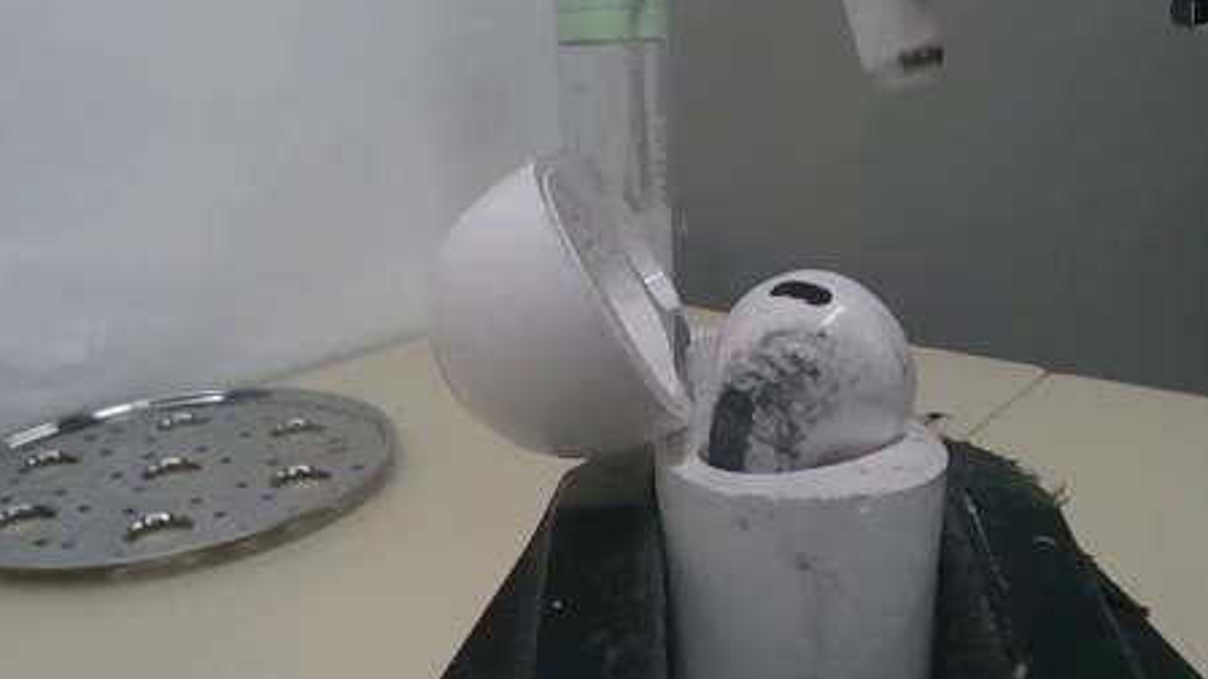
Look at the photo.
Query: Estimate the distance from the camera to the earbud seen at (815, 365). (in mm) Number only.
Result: 72
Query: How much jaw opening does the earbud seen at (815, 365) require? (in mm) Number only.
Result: 14
